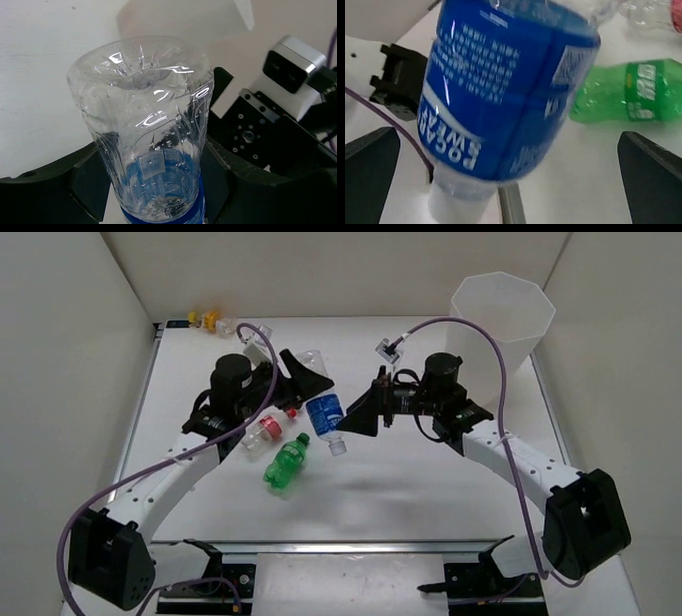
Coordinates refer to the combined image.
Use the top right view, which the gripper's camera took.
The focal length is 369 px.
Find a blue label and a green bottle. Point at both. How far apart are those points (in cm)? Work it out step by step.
Blue label: pixel (505, 89), depth ≈ 14.2 cm
Green bottle: pixel (651, 89), depth ≈ 33.6 cm
Offset in the image plane ≈ 12.4 cm
Depth offset = 33.6 − 14.2 = 19.4 cm
Total distance = √(offset in the image plane² + depth offset²) = √(12.4² + 19.4²) = 23.0 cm
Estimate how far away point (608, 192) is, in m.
0.380
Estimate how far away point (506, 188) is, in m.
0.469
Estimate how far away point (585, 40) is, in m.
0.142
